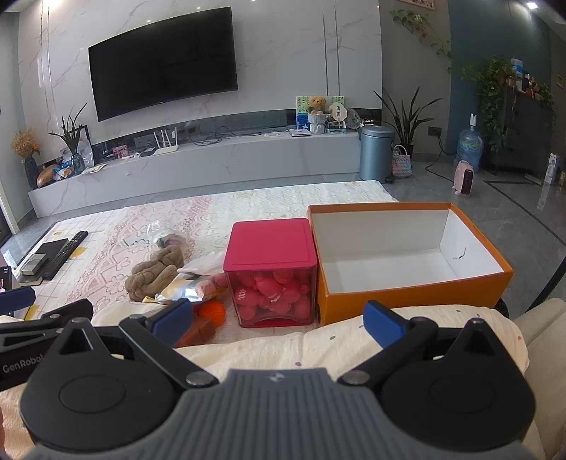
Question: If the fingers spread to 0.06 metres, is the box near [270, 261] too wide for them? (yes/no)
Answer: Yes.

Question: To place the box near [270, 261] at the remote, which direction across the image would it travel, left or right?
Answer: Left.

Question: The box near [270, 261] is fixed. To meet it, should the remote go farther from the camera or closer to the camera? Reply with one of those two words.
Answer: Closer.

